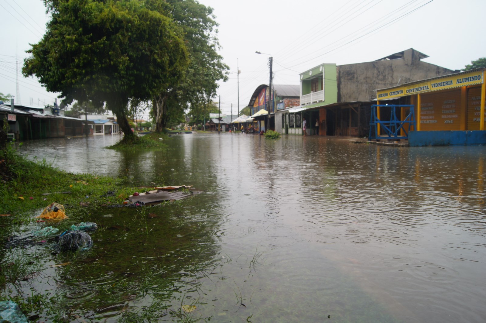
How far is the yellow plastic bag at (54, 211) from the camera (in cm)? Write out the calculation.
Endpoints: (38, 217), (68, 217)
Physical span ≈ 21.2 cm
Span in the image = 68 − 38 = 30 px
Focal length ≈ 360 px
Distance = focal length × physical span ÷ span in the image = 360 × 21.2 ÷ 30 = 254.4 cm
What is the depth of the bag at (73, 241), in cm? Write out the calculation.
Endpoints: (58, 243), (92, 241)
Physical span ≈ 18.1 cm
Span in the image = √((92 − 58)² + (243 − 241)²) = 34 px
Distance = focal length × physical span ÷ span in the image = 360 × 18.1 ÷ 34 = 191.6 cm
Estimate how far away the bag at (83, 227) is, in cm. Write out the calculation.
Endpoints: (70, 228), (97, 225)
Physical span ≈ 16.8 cm
Span in the image = √((97 − 70)² + (228 − 225)²) = 27 px
Distance = focal length × physical span ÷ span in the image = 360 × 16.8 ÷ 27 = 224.0 cm
